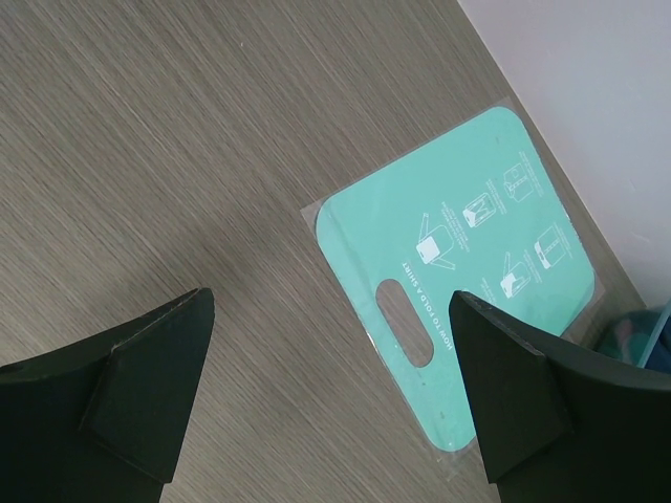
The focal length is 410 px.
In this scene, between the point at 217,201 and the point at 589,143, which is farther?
the point at 589,143

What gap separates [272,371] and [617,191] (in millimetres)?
438

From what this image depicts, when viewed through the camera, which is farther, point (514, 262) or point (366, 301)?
point (514, 262)

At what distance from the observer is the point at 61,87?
261mm

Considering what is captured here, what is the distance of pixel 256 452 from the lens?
0.28 m

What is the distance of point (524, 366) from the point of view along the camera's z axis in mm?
91

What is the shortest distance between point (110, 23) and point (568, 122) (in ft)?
1.49

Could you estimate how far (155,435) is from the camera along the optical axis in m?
0.10

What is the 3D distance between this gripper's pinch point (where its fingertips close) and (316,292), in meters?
0.17

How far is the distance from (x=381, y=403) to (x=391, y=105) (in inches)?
10.48

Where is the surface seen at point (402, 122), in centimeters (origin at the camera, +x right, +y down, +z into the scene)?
(6.1, -12.2, 38.7)

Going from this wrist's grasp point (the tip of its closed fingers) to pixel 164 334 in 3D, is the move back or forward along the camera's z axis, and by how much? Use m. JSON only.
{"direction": "back", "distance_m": 0.041}

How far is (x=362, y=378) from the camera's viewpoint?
0.33 metres

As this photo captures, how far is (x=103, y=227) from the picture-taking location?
26.0 centimetres

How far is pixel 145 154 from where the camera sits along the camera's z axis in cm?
27.8

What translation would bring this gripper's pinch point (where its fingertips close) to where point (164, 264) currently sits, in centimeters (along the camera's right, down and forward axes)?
(-11.3, -0.9, 12.4)

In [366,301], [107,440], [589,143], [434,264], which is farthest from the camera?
[589,143]

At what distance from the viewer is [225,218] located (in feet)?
0.97

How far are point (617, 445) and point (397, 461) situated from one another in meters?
0.30

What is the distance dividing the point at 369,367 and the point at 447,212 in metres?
0.17

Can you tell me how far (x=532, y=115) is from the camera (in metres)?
0.48

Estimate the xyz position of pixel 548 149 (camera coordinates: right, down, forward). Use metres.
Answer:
(0.253, -0.121, 0.486)

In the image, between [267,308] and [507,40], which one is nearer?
[267,308]

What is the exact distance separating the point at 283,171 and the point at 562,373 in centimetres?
27.5

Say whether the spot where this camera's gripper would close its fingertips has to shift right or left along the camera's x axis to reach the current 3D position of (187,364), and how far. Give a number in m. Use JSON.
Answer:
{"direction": "left", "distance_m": 0.043}

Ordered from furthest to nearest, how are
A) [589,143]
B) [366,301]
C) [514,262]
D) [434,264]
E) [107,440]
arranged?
[589,143]
[514,262]
[434,264]
[366,301]
[107,440]

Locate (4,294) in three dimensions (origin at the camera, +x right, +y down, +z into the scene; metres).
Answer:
(-0.190, 0.025, 0.232)
